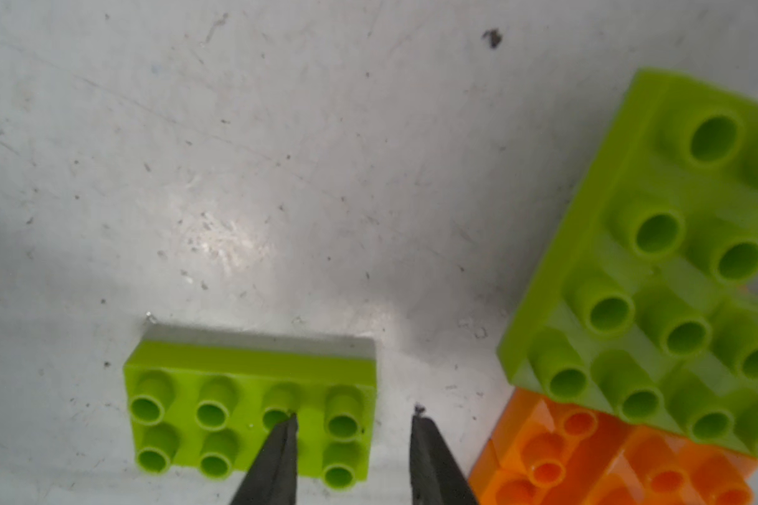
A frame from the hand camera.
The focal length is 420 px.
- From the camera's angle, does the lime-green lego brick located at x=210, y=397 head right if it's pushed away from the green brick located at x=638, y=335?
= no
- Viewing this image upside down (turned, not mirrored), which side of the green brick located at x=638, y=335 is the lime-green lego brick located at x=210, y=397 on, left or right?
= right
